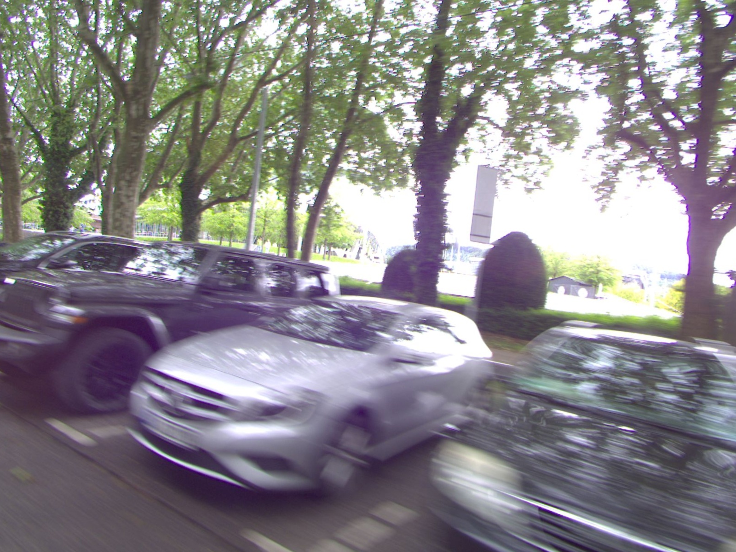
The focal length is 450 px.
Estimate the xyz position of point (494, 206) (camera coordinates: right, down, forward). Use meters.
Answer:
(2.12, -1.12, 7.55)

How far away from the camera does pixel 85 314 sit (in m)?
4.14

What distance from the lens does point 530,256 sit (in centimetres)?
1544

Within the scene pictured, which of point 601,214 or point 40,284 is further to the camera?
point 601,214

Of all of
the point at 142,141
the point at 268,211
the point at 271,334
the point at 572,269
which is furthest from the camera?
the point at 572,269

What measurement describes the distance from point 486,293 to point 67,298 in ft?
44.0

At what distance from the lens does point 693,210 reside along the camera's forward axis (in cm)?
1116

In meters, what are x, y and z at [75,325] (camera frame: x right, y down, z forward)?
(-2.57, 0.42, 4.05)

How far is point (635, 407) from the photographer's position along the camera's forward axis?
4379mm

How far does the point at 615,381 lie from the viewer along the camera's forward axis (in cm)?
454

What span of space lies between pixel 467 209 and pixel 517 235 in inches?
377

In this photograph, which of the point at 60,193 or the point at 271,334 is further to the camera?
the point at 60,193

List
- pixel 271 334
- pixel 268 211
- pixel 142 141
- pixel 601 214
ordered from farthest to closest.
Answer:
pixel 268 211 → pixel 601 214 → pixel 142 141 → pixel 271 334

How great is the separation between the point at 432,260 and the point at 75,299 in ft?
38.4

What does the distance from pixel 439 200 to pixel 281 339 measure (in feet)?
39.5

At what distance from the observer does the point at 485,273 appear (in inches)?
628

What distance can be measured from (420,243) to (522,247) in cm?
357

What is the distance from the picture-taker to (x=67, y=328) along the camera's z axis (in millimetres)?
4011

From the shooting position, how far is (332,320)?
5.31m

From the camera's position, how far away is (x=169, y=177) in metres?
32.0

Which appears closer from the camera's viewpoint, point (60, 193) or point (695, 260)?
point (695, 260)

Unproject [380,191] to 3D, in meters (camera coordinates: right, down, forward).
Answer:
(0.70, -4.55, 25.52)

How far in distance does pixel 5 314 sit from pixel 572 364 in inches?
227
